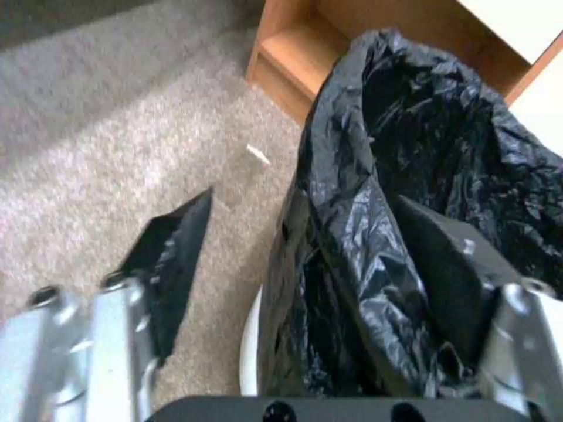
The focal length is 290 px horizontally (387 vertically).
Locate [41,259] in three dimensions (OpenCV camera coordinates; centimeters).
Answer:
(-25.3, 3.9, 29.8)

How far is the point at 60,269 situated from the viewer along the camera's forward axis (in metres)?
0.301

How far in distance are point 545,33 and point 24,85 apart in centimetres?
68.2

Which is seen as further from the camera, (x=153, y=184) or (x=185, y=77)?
(x=185, y=77)

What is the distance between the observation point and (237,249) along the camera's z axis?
1.331 feet

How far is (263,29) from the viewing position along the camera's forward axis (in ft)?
1.737

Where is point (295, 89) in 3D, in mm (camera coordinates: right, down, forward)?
(29, -177, 558)

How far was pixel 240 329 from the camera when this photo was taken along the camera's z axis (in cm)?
35.4

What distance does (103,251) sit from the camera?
0.326 m

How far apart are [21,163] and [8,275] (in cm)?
10.9

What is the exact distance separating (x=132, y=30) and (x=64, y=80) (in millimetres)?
156

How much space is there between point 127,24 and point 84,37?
8.2 cm

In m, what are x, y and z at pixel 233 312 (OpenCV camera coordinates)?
(-0.060, 0.097, 0.360)

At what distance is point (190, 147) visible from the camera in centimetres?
44.9

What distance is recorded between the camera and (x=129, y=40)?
0.500 metres

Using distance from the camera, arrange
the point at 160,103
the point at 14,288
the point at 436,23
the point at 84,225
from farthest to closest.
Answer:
the point at 436,23
the point at 160,103
the point at 84,225
the point at 14,288

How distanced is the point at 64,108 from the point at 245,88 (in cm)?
30.3

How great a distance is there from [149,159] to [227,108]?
17.2cm

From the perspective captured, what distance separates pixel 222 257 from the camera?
1.277 feet

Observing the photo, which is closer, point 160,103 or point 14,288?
point 14,288

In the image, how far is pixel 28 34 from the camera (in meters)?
0.419

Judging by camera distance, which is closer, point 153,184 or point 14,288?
point 14,288

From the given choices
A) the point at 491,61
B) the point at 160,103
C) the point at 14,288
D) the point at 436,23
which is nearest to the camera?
the point at 14,288
